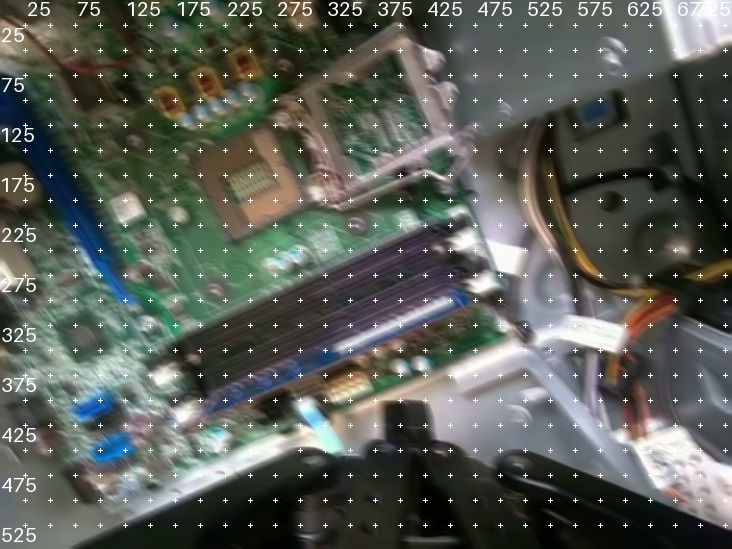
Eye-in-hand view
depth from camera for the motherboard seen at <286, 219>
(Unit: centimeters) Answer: About 20.9 centimetres.
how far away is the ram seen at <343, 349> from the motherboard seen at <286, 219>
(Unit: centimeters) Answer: Straight line: 6.6 centimetres.
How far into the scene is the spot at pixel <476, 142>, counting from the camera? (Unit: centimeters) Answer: The spot at pixel <476, 142> sits about 20.9 centimetres away.
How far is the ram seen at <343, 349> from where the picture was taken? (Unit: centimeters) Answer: Its depth is about 19.6 centimetres.
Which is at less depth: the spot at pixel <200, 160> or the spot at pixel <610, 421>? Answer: the spot at pixel <200, 160>
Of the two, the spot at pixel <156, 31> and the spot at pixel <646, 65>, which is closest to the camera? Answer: The spot at pixel <646, 65>, it seems.
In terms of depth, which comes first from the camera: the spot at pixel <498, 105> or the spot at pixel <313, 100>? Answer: Going with the spot at pixel <498, 105>.
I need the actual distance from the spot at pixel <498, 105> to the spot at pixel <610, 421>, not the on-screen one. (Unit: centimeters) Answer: About 18.1 centimetres apart.
